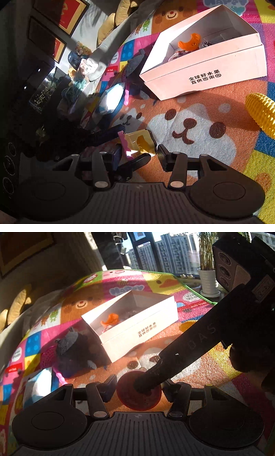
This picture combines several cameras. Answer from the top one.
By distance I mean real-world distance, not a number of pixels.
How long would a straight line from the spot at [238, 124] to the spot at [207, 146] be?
Around 47 mm.
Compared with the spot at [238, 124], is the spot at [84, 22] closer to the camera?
No
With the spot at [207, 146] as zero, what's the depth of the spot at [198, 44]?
By about 96 mm.
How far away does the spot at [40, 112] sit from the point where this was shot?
About 2199 mm from the camera.
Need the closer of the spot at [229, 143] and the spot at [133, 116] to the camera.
Going with the spot at [229, 143].
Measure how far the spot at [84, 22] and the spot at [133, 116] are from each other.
My estimate is 1744 mm.
